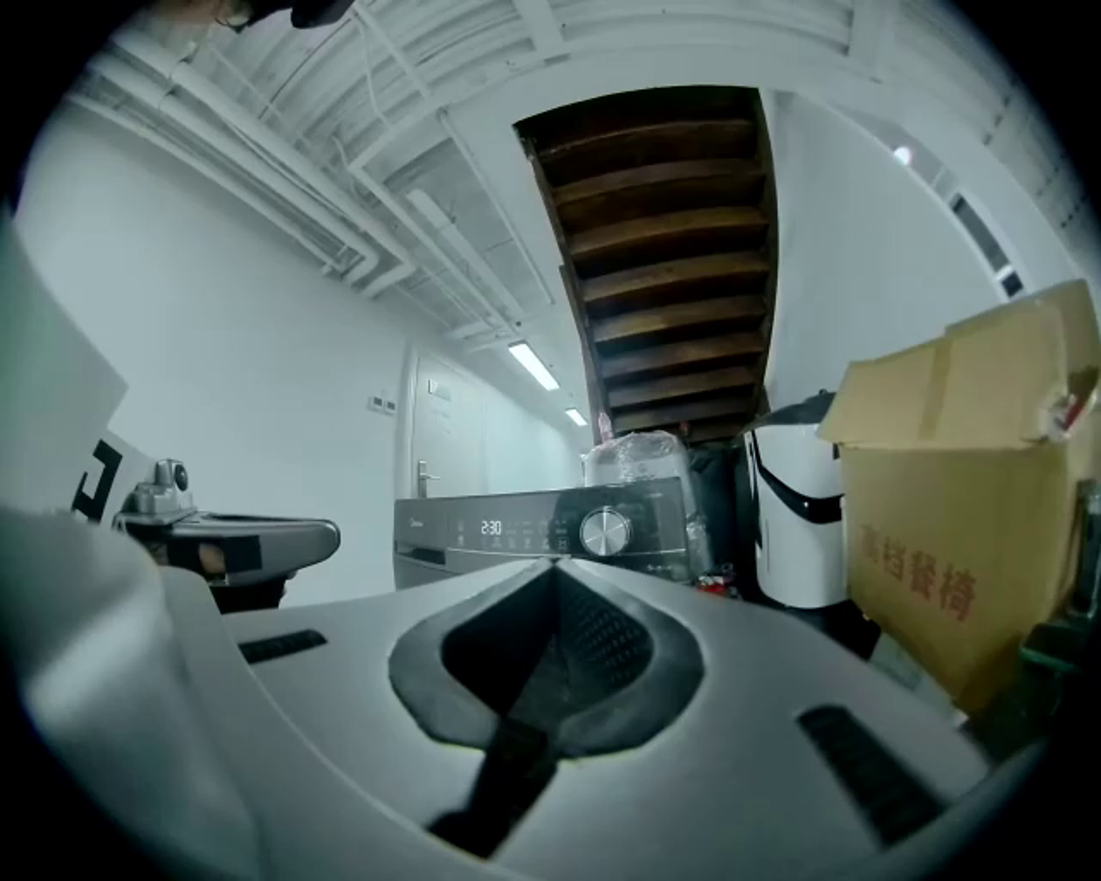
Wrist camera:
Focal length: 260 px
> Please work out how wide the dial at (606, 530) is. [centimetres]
6.0
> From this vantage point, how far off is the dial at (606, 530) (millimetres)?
310
